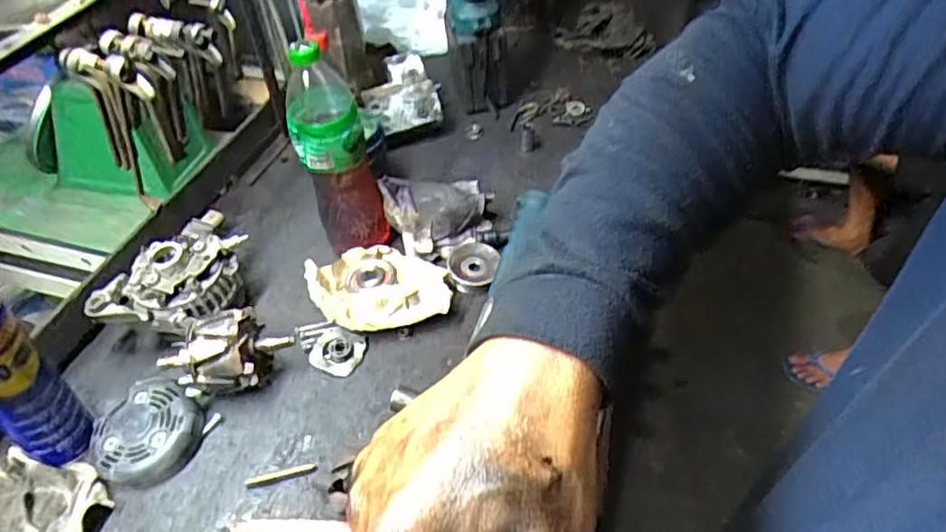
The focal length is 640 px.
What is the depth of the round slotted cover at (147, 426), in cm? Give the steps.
Edges: (183, 390), (101, 477)
True size ≈ 11.8 cm
Apparent size = √((183 - 101)² + (477 - 390)²) = 120 px
Depth = focal length × true size / apparent size = 640 × 11.8 / 120 = 62.9 cm
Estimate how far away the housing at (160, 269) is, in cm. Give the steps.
Edges: (97, 321), (248, 235)
True size ≈ 19.3 cm
Apparent size = √((248 - 97)² + (321 - 235)²) = 174 px
Depth = focal length × true size / apparent size = 640 × 19.3 / 174 = 71.0 cm
